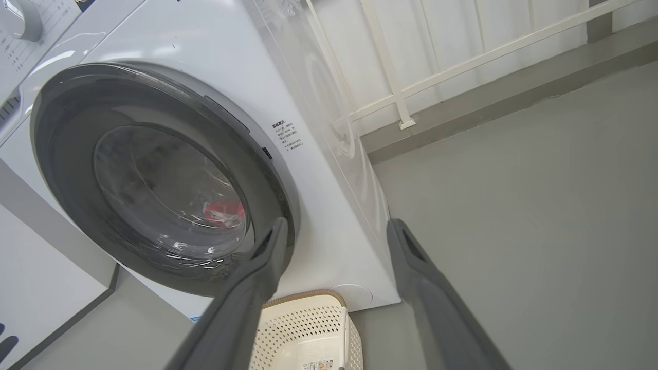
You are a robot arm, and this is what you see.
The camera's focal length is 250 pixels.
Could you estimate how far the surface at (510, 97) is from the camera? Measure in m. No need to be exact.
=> 1.06 m
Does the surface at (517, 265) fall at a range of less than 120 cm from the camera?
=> Yes
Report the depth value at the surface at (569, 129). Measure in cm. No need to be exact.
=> 84 cm
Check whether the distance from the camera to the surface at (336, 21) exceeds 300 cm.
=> No
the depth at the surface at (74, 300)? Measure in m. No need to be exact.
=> 1.46 m
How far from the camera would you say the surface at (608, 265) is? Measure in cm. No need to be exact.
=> 48 cm
